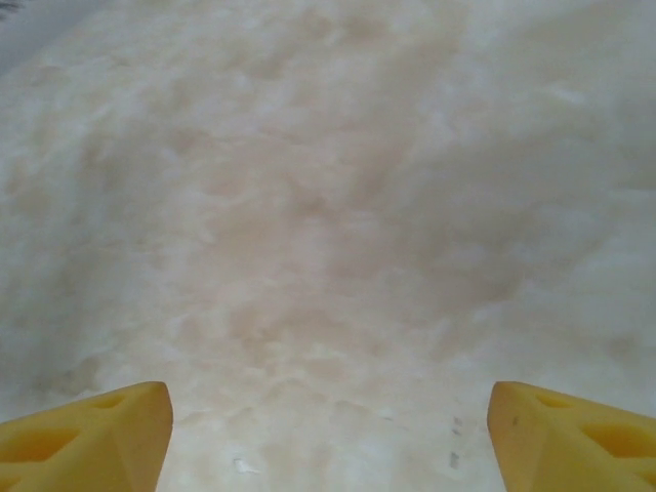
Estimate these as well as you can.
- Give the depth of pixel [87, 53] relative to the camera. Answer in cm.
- about 45.5 cm
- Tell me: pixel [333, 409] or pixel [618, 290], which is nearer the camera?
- pixel [618, 290]
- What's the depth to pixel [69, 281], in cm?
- about 34.3 cm
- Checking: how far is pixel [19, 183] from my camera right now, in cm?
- about 43.6 cm
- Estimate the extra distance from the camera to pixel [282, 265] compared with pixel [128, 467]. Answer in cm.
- about 17.2 cm
